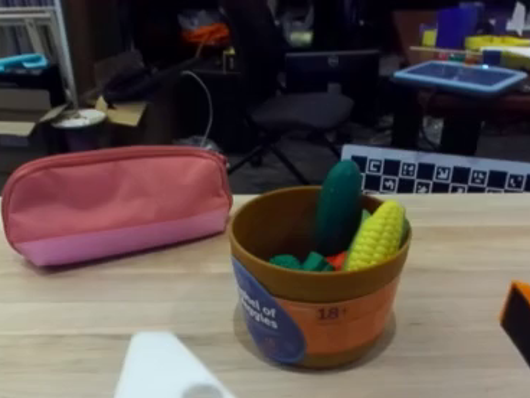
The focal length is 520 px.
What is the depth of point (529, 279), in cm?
51.3
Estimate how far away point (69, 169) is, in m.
0.525
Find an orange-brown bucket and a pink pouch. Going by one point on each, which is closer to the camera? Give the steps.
Orange-brown bucket: at (313, 289), depth: about 35.6 cm
Pink pouch: at (114, 202), depth: about 54.3 cm
Compare the depths: 35.6 < 54.3
Answer: orange-brown bucket
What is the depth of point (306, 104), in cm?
253.7
